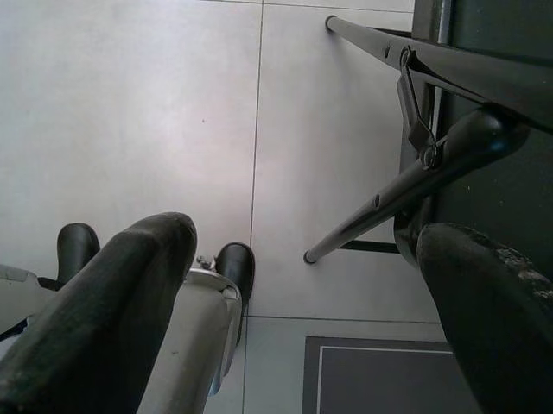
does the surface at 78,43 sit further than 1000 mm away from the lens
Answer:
No
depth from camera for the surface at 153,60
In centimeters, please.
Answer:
60.6 cm
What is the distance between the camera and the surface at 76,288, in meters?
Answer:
0.059 m
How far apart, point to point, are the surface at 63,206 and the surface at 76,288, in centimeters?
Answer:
64.7 cm
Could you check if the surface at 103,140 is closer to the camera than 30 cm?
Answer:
No
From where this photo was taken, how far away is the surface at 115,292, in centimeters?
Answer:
6.1 cm
